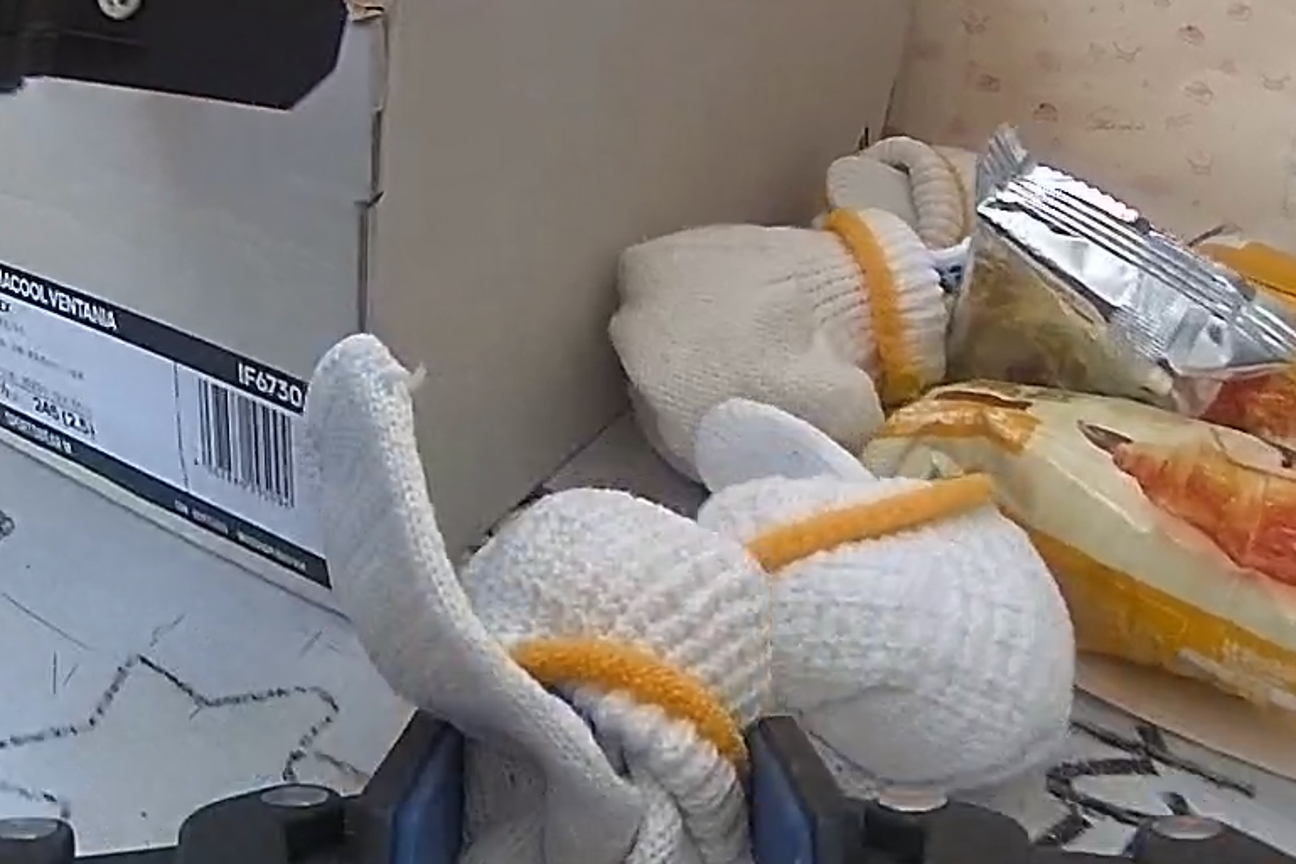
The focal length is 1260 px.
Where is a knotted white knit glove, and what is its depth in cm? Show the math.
Location: (821, 324)
Edge pixels: (622, 363), (944, 311)
Apparent span = sqrt((944 - 622)^2 + (363 - 311)^2) = 326 px
Actual span: about 7.4 cm
Depth = focal length * actual span / apparent span = 1260 * 7.4 / 326 = 28.6 cm
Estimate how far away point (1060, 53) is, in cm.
46.1
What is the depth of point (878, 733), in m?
0.185
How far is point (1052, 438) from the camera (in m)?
0.225
